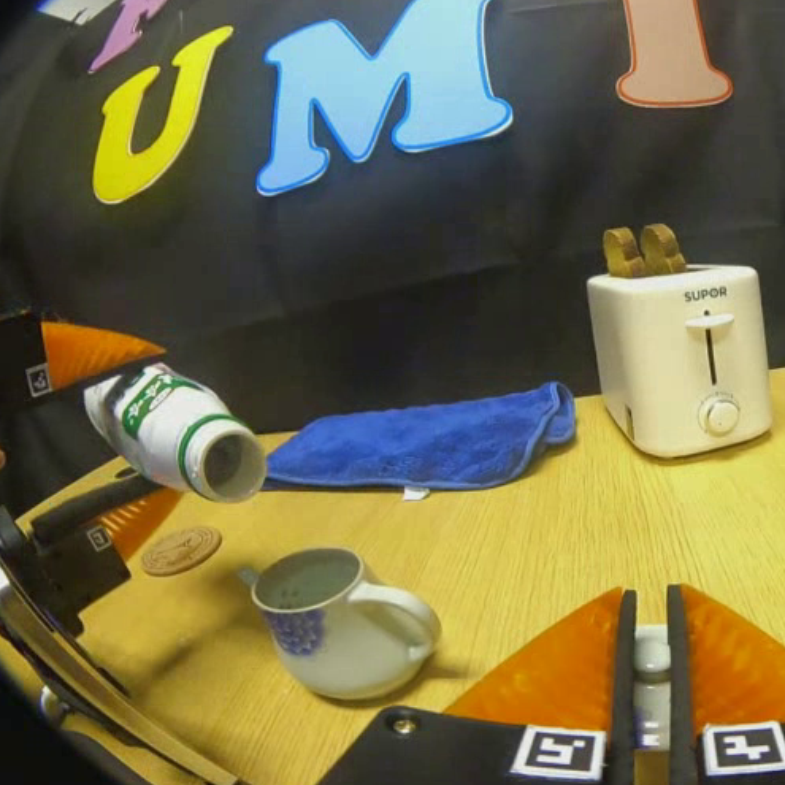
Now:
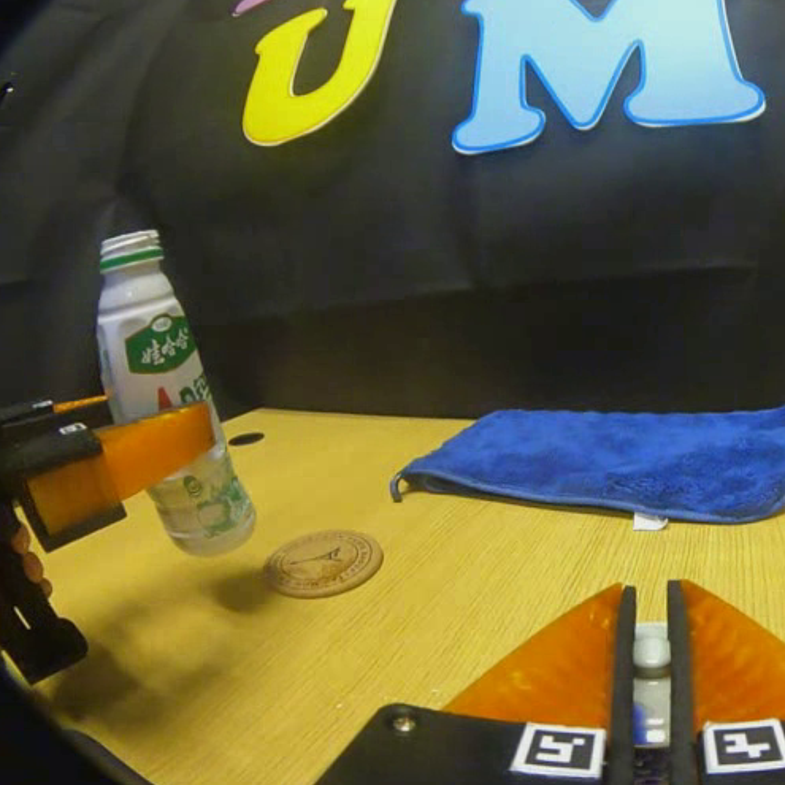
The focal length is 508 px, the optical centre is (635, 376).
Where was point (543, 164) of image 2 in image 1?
[331, 196]
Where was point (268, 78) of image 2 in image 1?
[112, 138]
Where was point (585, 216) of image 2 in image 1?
[366, 238]
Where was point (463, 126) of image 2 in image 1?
[265, 170]
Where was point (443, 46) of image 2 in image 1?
[251, 95]
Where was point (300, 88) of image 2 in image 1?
[136, 146]
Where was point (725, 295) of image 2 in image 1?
[491, 293]
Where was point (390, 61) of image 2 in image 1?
[209, 113]
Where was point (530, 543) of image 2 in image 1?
[324, 519]
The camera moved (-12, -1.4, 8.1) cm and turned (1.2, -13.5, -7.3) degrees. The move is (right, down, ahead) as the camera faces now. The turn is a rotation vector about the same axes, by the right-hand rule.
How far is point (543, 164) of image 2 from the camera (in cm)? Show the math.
In image 1: (331, 196)
Lens distortion: too large to triangulate
Depth ≈ 54.1 cm
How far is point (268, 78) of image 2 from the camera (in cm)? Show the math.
In image 1: (112, 138)
Lens distortion: too large to triangulate
Depth ≈ 49.2 cm
